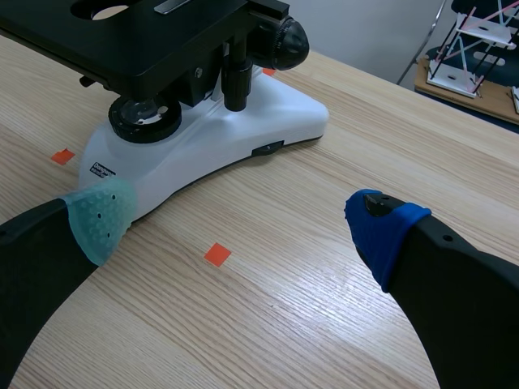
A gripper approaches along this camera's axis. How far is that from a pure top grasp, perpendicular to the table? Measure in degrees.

36

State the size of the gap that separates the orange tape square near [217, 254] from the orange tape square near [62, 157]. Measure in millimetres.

195

